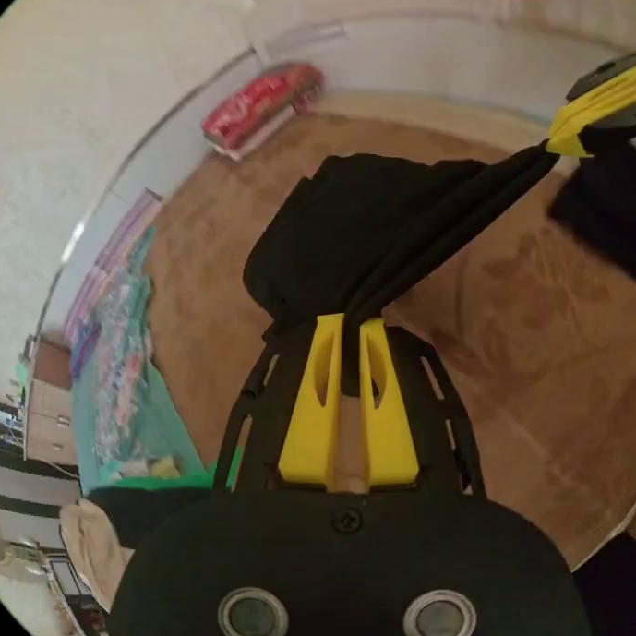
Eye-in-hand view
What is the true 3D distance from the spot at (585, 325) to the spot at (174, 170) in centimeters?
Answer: That's roughly 222.0 centimeters.
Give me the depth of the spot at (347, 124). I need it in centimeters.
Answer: It's about 85.6 centimeters away.
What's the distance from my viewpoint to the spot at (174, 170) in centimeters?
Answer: Around 155.8 centimeters.
